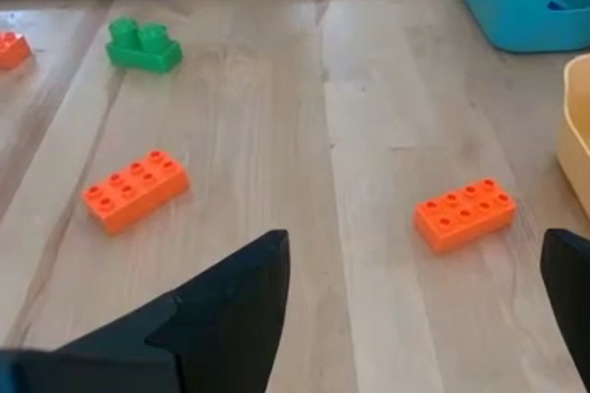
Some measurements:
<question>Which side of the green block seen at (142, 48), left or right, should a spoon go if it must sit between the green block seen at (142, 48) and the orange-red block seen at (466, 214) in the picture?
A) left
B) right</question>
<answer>B</answer>
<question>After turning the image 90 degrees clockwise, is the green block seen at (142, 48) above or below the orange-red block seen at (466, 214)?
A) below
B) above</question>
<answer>B</answer>
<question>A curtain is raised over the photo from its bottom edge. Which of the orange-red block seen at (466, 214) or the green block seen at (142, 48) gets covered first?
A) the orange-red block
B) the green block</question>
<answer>A</answer>
